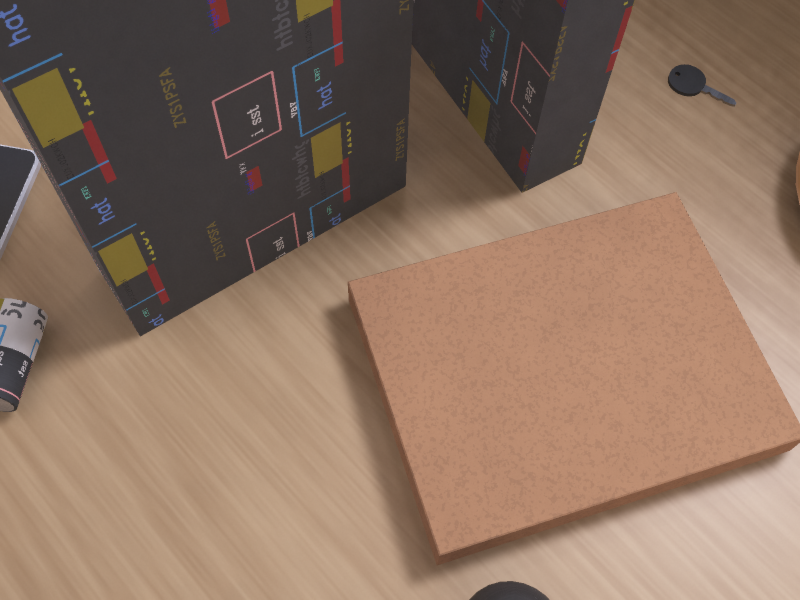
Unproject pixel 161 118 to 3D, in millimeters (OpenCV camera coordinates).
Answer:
(-114, -86, 456)

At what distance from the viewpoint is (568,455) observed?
54.4 cm

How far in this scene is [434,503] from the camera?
0.53 m

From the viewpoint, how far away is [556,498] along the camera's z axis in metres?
0.53

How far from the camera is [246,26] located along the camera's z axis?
1.447ft

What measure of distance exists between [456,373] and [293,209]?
143 millimetres

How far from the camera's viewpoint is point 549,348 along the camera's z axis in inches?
22.60

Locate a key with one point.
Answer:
(694, 84)

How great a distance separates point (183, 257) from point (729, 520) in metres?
0.35

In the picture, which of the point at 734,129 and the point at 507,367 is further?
the point at 734,129

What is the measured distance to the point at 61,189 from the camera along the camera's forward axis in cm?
45.3

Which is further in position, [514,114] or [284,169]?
[514,114]

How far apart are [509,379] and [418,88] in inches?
9.65

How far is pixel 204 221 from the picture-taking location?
544 mm

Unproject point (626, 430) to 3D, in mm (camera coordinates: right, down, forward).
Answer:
(131, 75, 551)

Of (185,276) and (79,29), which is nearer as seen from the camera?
(79,29)

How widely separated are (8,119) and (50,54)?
321 millimetres

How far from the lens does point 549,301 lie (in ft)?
1.93
